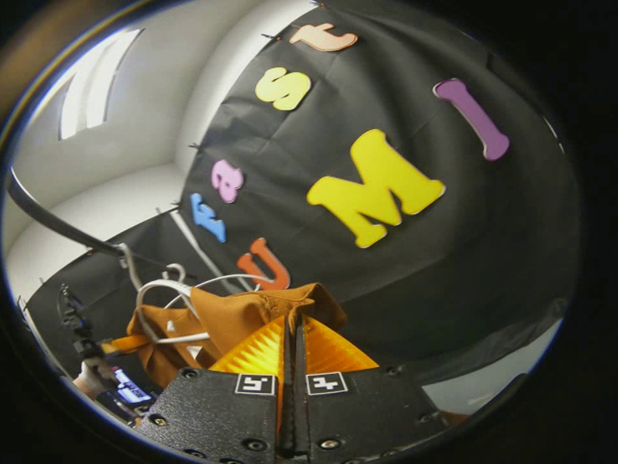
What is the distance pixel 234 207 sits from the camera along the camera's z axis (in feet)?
3.235

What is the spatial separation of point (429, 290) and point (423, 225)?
0.287 metres

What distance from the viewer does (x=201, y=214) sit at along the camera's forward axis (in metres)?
1.173

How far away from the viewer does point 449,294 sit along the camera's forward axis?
1.980 feet

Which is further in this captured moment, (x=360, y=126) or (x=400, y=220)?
(x=400, y=220)

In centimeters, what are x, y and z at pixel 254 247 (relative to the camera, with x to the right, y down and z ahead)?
(-27.9, 9.2, 103.7)

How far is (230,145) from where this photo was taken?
0.820m

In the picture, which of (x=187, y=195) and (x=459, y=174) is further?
(x=187, y=195)

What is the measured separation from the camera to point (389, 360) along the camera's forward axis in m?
0.918

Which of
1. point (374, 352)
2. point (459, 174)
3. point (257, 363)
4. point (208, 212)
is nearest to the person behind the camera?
point (257, 363)

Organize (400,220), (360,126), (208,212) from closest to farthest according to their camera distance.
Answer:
1. (360,126)
2. (400,220)
3. (208,212)

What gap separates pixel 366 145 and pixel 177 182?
205.1 centimetres

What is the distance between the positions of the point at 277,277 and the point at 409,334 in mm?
750

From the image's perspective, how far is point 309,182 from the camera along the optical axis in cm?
72.4

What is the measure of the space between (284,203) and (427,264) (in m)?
0.600

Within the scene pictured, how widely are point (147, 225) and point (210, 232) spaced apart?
1.730 feet

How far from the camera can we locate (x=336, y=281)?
0.854 meters

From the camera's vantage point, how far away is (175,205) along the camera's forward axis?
1329mm

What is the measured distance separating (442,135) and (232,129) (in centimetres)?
81.6

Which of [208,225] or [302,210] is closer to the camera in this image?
[302,210]

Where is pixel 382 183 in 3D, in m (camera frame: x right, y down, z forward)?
(0.227, -0.167, 0.591)

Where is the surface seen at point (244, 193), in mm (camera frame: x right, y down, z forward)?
(-292, -202, 908)

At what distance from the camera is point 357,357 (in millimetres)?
82
